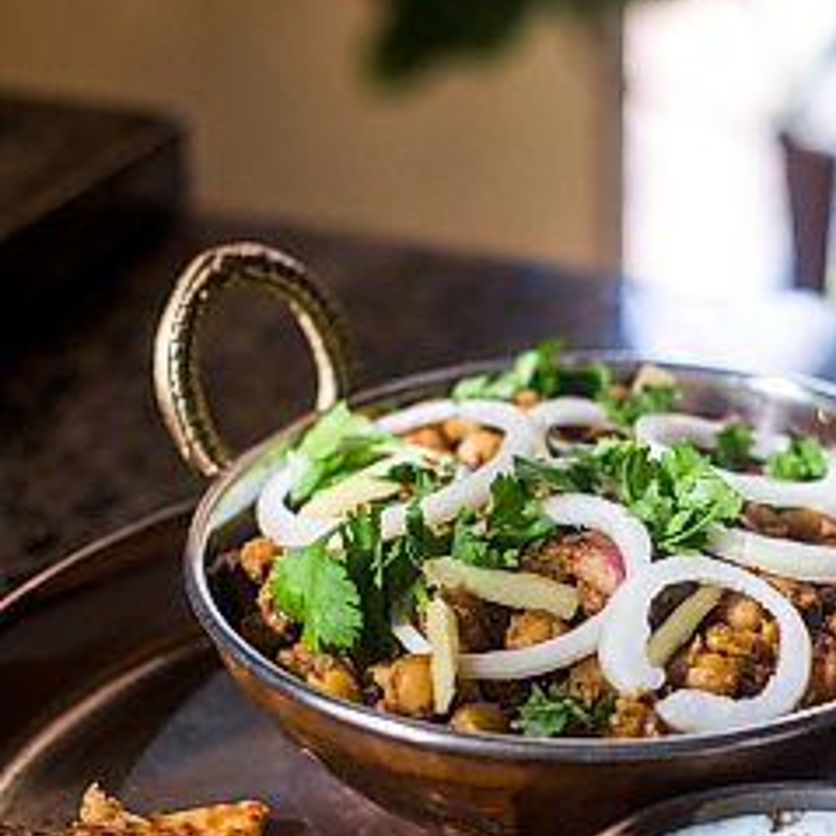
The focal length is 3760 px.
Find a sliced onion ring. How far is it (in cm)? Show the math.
Location: (431, 501)
Endpoints: (260, 526), (536, 428)
Size in the image = √((536 - 260)² + (526 - 428)²) = 293 px
Actual size ≈ 5.8 cm
Depth = focal length × actual size / size in the image = 3760 × 5.8 / 293 = 74.4 cm
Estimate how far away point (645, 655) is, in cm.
69.9
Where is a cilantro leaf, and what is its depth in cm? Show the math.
Location: (666, 491)
Endpoints: (592, 452), (732, 519)
Size in the image = √((732 - 592)² + (519 - 452)²) = 155 px
Actual size ≈ 3.0 cm
Depth = focal length × actual size / size in the image = 3760 × 3.0 / 155 = 72.8 cm
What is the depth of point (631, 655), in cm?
69.6
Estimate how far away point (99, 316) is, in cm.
98.2
